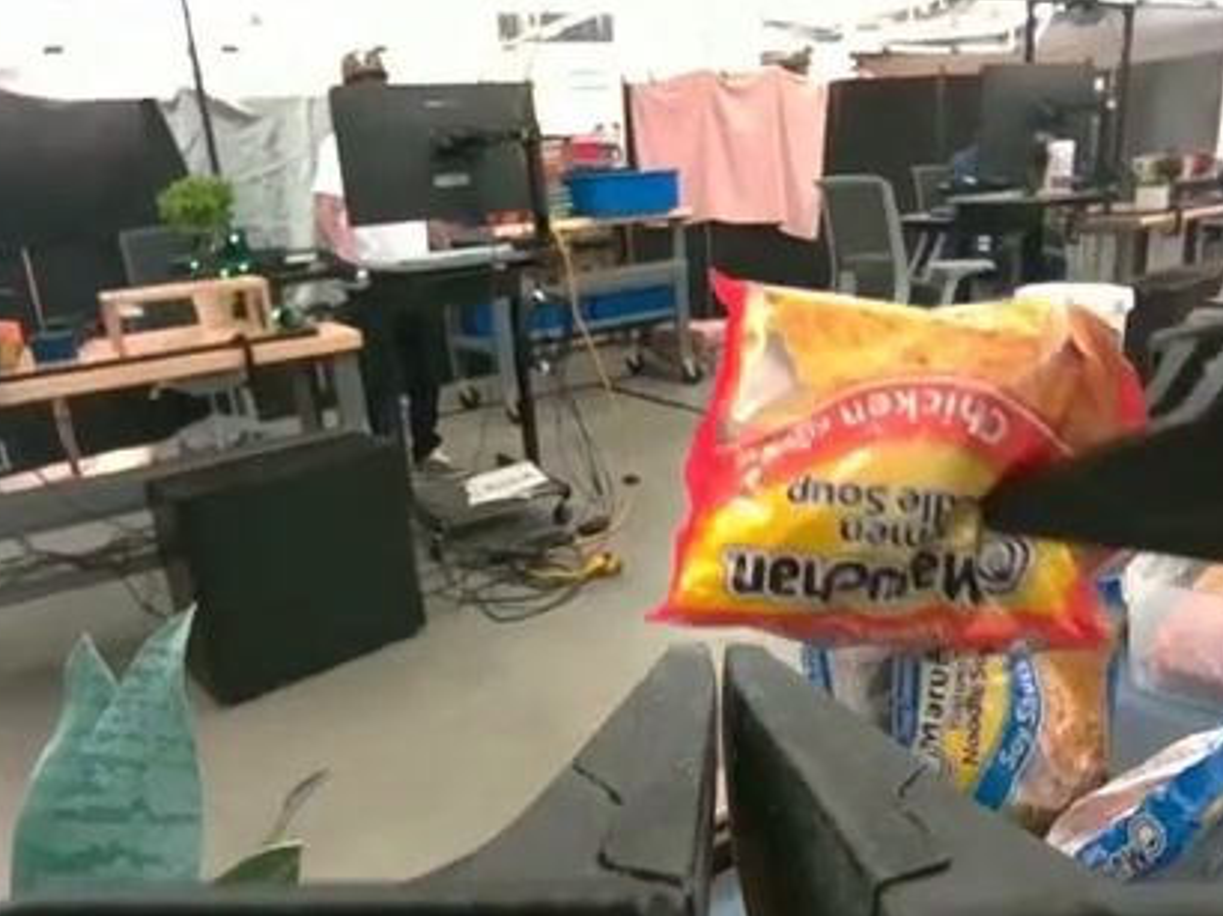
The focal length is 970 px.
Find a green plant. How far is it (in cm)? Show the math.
Position in the image: (198, 198)
Endpoints: (159, 207), (234, 207)
Span in pixels = 234 - 159 = 75 px
Physical span ≈ 22.4 cm
Distance from the camera = focal length * physical span / span in pixels = 970 * 22.4 / 75 = 289.7 cm
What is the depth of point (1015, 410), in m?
0.25
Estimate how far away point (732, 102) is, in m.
5.47
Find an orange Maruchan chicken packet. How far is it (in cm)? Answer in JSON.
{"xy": [890, 404], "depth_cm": 24.7}
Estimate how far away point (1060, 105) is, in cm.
436.0
